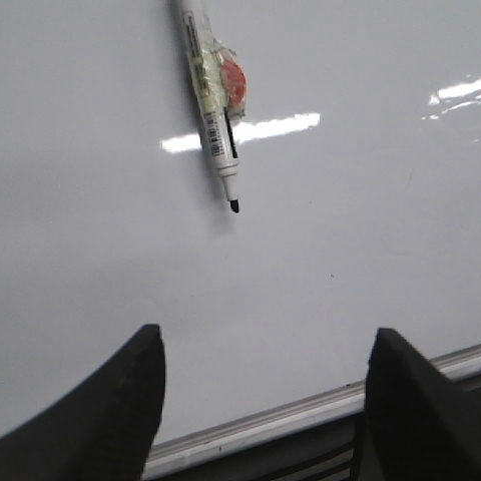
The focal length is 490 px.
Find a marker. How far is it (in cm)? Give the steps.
Position in the image: (202, 47)
Edge pixels: (199, 108), (226, 102)
Size in pixels = √((226 - 199)² + (108 - 102)²) = 28 px
Real size ≈ 1.5 cm
Distance from the camera = focal length × real size / size in pixels = 490 × 1.5 / 28 = 26.2 cm
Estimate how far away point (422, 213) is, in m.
0.328
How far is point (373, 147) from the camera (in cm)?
31.5
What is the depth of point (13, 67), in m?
0.262
